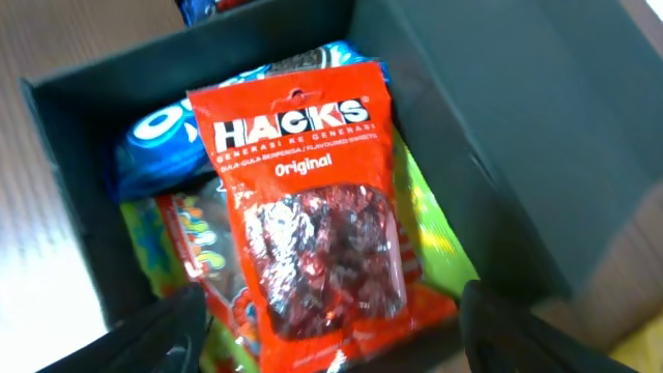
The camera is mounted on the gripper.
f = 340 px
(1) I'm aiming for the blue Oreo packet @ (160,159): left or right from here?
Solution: Left
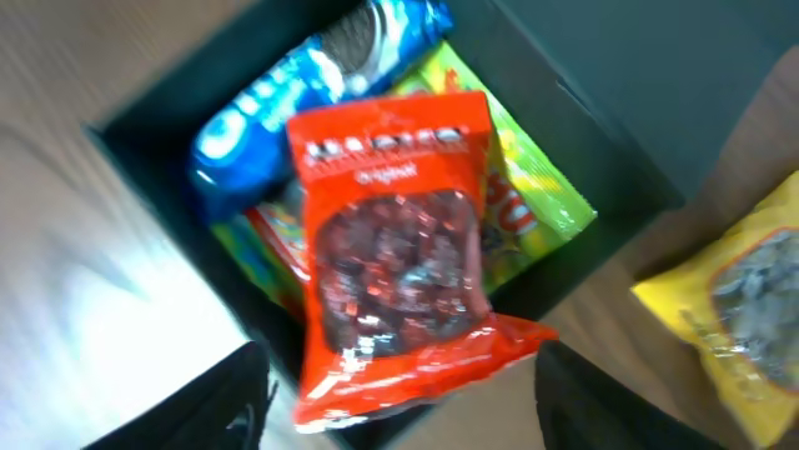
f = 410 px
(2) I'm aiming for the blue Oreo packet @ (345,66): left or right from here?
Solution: Left
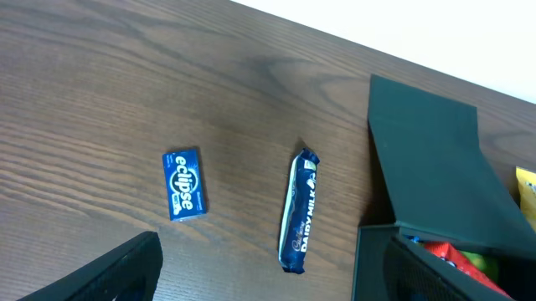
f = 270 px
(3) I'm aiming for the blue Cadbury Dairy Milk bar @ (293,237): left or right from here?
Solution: Right
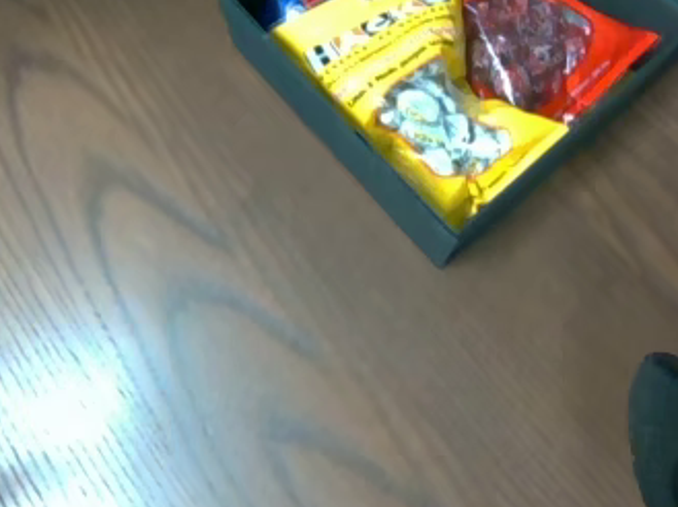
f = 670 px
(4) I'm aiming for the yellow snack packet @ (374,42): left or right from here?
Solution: Right
